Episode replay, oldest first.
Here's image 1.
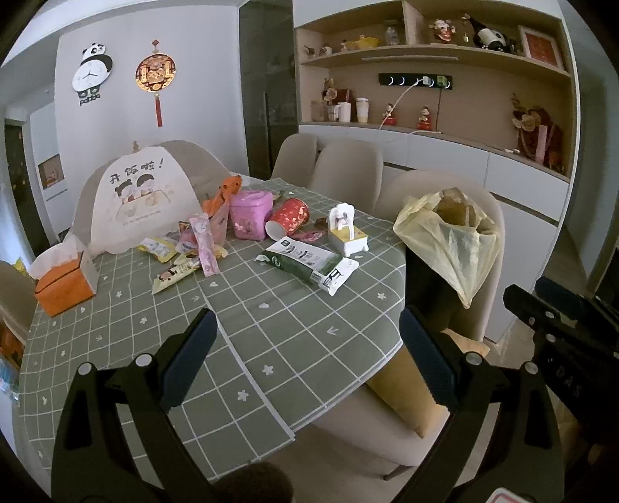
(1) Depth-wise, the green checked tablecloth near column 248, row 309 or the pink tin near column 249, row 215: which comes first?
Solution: The green checked tablecloth.
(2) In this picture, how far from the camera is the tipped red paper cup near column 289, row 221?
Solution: About 470 mm.
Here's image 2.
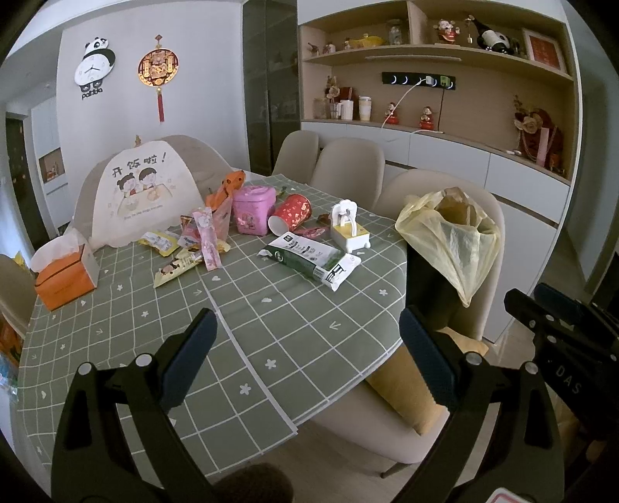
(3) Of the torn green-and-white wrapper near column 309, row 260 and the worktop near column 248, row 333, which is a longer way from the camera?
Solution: The torn green-and-white wrapper.
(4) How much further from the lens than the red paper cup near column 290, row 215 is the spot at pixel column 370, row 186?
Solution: About 606 mm.
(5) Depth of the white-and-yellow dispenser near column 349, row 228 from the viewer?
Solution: About 463 mm.
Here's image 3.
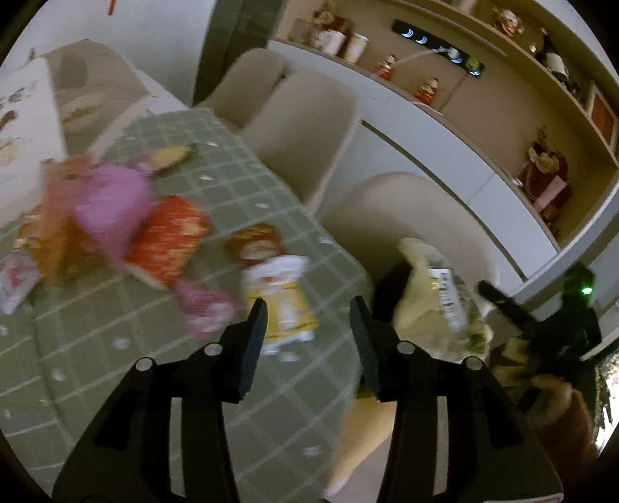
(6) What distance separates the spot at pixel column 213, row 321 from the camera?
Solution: About 203 mm.
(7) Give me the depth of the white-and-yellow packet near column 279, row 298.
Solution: About 238 mm.
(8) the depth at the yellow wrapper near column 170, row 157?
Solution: About 327 mm.
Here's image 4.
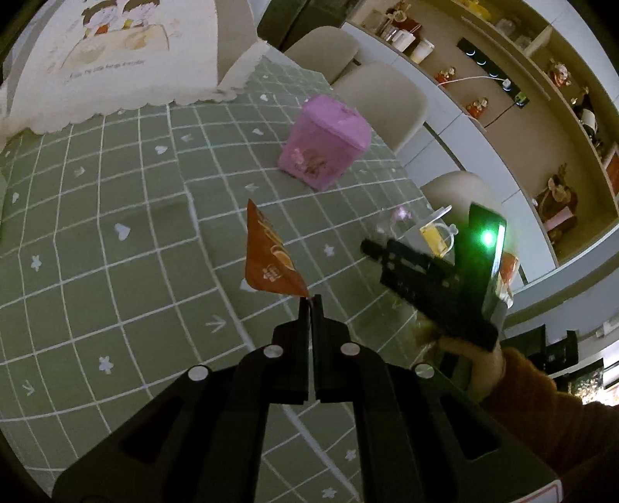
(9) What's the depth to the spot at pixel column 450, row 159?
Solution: About 886 mm.
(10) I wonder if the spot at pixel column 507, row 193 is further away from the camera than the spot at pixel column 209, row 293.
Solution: Yes.
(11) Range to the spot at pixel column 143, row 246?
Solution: About 163 mm.
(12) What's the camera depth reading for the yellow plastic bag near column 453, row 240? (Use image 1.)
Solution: About 387 mm.
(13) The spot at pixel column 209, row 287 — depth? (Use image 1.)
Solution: About 375 mm.
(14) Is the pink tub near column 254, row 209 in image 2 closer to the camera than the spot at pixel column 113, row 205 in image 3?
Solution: No.
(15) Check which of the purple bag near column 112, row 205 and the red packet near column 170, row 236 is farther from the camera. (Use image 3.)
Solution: The red packet.
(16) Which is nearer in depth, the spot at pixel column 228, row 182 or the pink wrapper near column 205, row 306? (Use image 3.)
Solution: The pink wrapper near column 205, row 306.
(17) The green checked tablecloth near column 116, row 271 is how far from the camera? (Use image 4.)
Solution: About 143 mm.
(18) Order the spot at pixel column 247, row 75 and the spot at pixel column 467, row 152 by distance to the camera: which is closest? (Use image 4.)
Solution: The spot at pixel column 247, row 75.
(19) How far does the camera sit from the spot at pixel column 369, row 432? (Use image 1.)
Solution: About 419 mm.
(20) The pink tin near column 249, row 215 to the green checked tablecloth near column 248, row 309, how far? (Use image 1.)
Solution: About 205 mm.
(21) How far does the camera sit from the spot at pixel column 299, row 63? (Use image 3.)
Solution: About 899 mm.
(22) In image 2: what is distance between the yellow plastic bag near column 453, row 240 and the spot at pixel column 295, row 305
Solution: About 315 mm.
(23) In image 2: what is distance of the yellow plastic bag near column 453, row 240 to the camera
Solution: About 391 mm.
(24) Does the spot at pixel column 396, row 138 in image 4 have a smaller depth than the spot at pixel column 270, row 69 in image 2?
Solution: Yes.
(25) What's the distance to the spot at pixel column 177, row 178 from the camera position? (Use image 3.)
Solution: About 324 mm.
